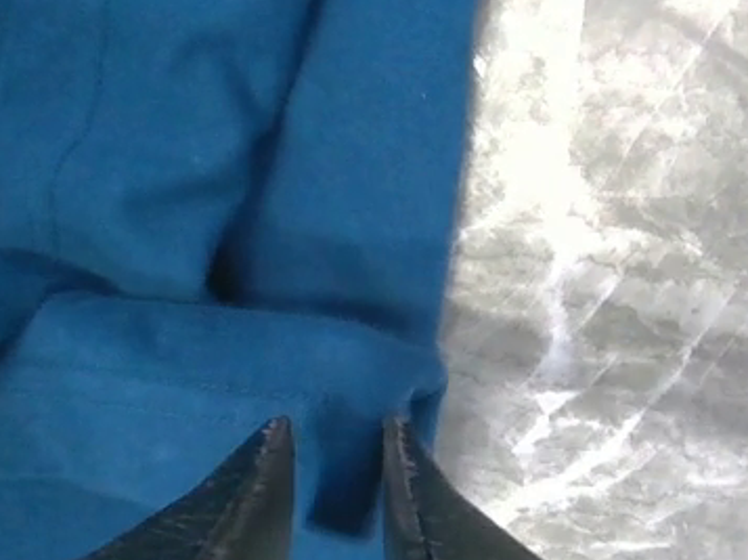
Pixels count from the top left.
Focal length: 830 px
If the gripper moves 4 cm in the direction it points, is it still short of the blue cloth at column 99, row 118, or not?
Options: No | Yes
Answer: Yes
Does the end effector have to travel left to line up with the blue cloth?
Options: Yes | No
Answer: Yes
